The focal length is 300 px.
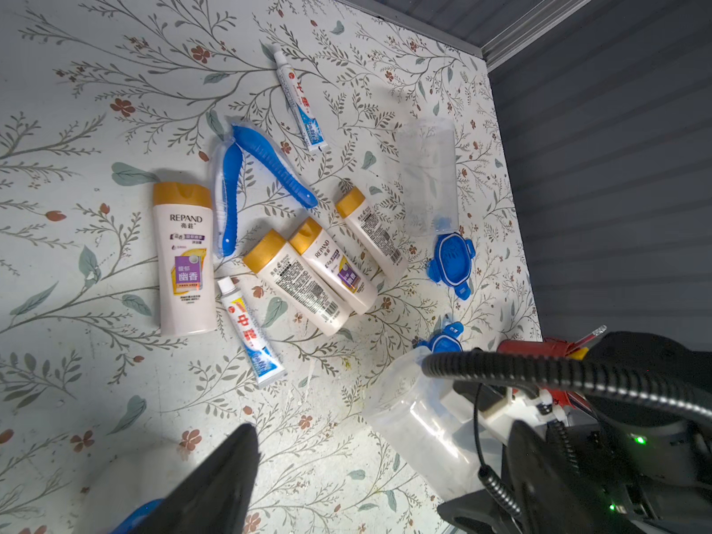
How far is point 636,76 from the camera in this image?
47.3 centimetres

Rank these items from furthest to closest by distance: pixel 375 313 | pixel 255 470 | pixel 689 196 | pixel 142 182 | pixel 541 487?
1. pixel 689 196
2. pixel 375 313
3. pixel 142 182
4. pixel 255 470
5. pixel 541 487

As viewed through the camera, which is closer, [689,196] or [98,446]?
[98,446]

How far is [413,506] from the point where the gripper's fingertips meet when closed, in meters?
0.38

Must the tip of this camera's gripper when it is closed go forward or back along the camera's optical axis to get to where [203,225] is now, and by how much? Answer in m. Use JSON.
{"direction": "forward", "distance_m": 0.170}

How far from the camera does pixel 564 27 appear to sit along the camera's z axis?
0.54 metres

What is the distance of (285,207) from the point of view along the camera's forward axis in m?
0.33

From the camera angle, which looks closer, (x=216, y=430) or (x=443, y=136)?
(x=216, y=430)

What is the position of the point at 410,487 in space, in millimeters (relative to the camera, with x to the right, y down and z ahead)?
(71, 269, 384)

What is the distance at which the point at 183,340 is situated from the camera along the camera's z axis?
10.54 inches

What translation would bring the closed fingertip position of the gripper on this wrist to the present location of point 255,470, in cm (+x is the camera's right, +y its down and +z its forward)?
(-3.9, 1.0, 0.2)

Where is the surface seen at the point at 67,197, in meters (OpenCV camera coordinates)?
(-0.212, -0.048, 0.238)

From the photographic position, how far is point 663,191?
469mm

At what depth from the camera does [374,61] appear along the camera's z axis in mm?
431

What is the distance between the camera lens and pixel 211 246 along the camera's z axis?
0.885ft

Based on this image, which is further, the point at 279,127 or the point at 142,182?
the point at 279,127

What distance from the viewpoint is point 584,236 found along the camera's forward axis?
22.59 inches

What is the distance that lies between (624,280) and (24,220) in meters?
0.81

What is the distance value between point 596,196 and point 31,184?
76.9 cm

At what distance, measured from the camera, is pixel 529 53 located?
0.60m

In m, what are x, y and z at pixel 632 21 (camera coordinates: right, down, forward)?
(0.463, -0.386, 0.465)

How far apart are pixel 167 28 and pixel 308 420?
377 mm

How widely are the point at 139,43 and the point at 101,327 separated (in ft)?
0.74

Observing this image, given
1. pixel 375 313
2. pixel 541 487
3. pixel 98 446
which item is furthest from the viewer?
pixel 375 313

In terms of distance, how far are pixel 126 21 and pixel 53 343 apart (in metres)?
0.25

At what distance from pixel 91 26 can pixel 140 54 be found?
0.105 ft

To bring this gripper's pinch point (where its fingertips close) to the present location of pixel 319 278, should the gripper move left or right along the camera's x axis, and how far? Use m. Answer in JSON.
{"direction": "left", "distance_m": 0.045}
